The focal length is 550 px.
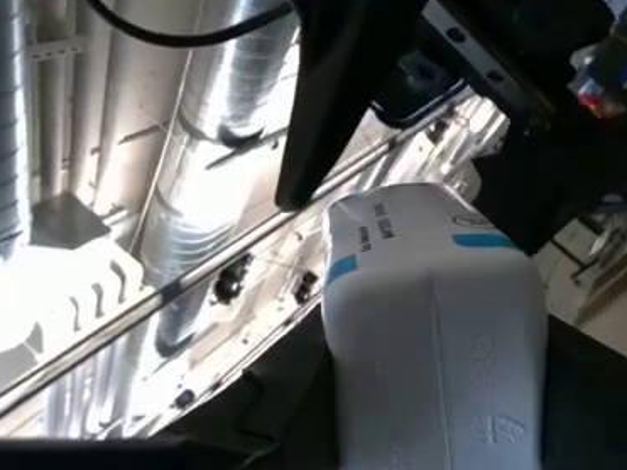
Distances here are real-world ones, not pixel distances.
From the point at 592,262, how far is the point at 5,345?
4760 millimetres

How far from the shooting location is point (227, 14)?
2.688m

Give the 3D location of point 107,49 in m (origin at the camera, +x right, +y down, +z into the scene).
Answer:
(-0.898, -0.818, 2.568)

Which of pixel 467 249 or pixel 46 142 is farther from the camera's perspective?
pixel 46 142

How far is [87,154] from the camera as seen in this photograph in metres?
2.887

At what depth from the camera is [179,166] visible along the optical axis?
10.807 feet

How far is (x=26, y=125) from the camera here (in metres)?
2.023

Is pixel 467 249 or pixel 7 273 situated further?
pixel 7 273

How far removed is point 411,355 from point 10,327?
296.5cm

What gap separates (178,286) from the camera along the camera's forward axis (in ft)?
11.908

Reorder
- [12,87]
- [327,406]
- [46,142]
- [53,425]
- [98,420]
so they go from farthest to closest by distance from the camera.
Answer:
[98,420] → [53,425] → [46,142] → [12,87] → [327,406]

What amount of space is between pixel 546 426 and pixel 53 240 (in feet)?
9.453

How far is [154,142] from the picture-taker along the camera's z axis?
10.642 feet

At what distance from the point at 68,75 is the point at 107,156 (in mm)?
586

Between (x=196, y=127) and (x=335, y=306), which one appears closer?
(x=335, y=306)

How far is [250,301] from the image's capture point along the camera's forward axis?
475.6cm

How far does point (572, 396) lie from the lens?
0.074 metres

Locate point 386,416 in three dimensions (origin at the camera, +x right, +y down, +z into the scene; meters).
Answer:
(0.011, 0.028, 0.085)

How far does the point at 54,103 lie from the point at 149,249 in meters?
1.371

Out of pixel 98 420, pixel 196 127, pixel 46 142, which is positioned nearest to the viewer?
pixel 46 142

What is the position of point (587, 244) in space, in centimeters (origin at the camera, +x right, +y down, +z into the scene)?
(290.6, 9.9, 546.4)

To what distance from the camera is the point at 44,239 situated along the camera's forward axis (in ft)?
8.803

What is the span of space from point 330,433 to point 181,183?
11.039 feet
